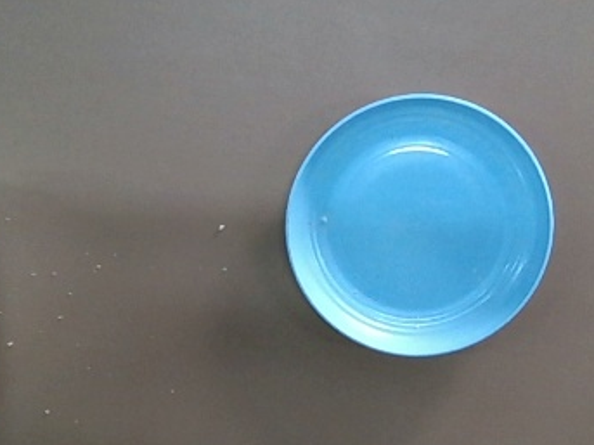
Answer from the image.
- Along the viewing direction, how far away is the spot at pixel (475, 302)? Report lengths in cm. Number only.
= 51.4
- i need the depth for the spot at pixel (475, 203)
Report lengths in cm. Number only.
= 50.7
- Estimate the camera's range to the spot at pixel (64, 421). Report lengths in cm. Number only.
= 55.9
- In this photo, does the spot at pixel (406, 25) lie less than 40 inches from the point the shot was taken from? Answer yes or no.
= yes
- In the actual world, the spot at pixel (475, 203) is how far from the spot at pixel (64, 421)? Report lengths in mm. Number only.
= 377
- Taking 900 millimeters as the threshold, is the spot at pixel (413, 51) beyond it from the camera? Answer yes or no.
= no
